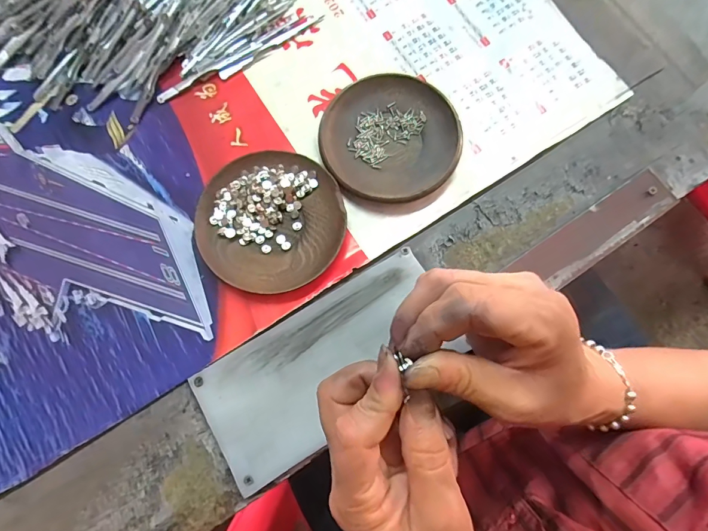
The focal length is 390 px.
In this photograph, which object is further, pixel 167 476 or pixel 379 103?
pixel 379 103

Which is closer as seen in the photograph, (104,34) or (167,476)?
(167,476)

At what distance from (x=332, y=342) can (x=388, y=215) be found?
0.112 m

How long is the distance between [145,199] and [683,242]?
4.049ft

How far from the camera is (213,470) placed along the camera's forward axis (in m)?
0.287

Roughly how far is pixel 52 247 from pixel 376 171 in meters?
0.274

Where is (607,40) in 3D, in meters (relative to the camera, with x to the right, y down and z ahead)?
(0.234, -0.207, 0.362)

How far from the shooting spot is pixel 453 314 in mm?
171

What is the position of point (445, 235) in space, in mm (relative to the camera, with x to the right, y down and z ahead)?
(75, -24, 322)

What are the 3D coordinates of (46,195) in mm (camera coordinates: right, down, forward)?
(-259, -59, 332)

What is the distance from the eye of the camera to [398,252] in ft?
1.023

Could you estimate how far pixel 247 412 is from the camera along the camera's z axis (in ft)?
0.947

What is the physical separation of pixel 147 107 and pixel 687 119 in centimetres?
47.4

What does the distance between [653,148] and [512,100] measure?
126 millimetres

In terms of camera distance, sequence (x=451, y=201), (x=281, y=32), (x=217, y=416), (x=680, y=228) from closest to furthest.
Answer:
(x=217, y=416) < (x=451, y=201) < (x=281, y=32) < (x=680, y=228)

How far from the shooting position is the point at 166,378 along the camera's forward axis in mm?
299

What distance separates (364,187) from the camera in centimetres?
31.7

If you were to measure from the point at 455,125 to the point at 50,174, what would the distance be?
346 millimetres

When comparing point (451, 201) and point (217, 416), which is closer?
point (217, 416)

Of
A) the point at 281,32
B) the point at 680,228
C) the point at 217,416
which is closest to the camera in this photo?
the point at 217,416

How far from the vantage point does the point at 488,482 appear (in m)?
0.329

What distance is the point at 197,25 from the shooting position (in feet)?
1.123

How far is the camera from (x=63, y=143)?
1.120 feet
